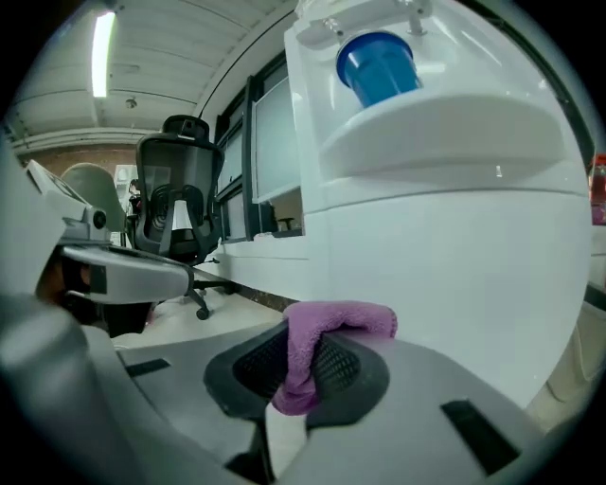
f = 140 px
[request] Depth estimate for the surface at (213, 149), please.
[reply] 0.671 m
[request] Tell me if the surface at (271, 240) is beyond 0.4 m from the camera. (Y/N)
[reply] Y
[request] Is the surface at (257, 189) located more distant from the camera compared to the surface at (232, 238)? (Y/N)
[reply] N
[request] Depth estimate for the surface at (177, 319), please.
[reply] 0.587 m
[request] By how much does the camera's distance to the surface at (256, 119) exceed its distance to the surface at (210, 182)?
[reply] 0.438 m
